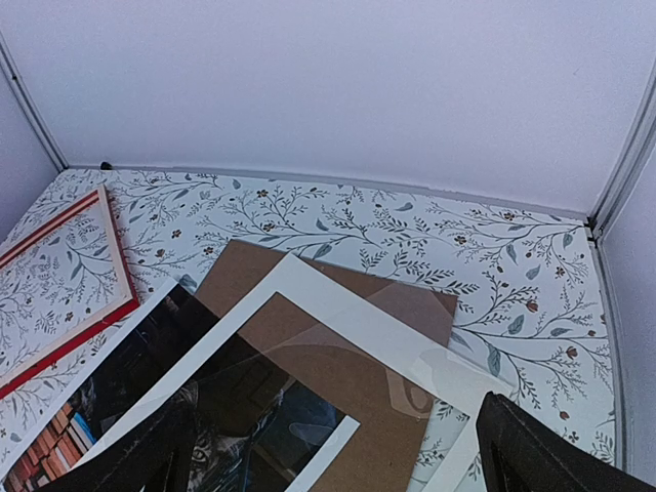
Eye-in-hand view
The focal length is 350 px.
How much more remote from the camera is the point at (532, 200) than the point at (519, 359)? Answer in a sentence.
The extra depth of the point at (532, 200) over the point at (519, 359) is 0.155m.

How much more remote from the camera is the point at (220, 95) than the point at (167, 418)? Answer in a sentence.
The extra depth of the point at (220, 95) over the point at (167, 418) is 0.402m.

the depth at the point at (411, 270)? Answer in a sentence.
The estimated depth of the point at (411, 270) from the camera is 0.411m.

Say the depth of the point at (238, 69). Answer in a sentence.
From where the picture was taken, the point at (238, 69) is about 0.444m away.

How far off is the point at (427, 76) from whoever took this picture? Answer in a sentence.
The point at (427, 76) has a depth from the camera of 0.387m.

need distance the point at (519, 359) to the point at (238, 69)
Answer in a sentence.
The distance from the point at (519, 359) to the point at (238, 69) is 0.512m.

